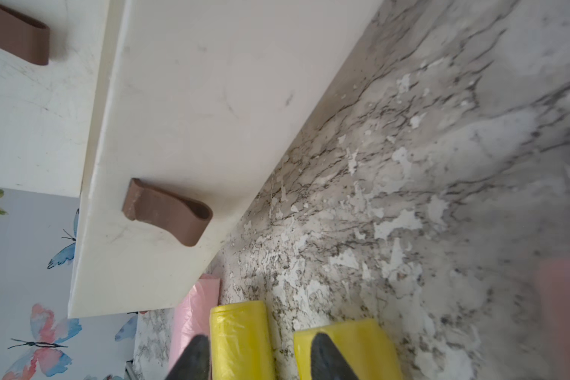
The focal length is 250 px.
By how much should the gripper move forward to bring its tips level with the yellow roll near (244,374)? In millimeters, please. Return JSON.

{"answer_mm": 56}

Does the end effector need a leftward or rightward shift to align with the pink roll near (191,319)? Return JSON.

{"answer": "left"}

Teleop question: on the wrist feed, do I drive up or down to aim at the yellow roll near (244,374)? Return JSON.

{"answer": "down"}

What's the approach-axis offset to the pink roll near (191,319) from the fingertips? In millimeters, please. Return JSON.

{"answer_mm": 134}

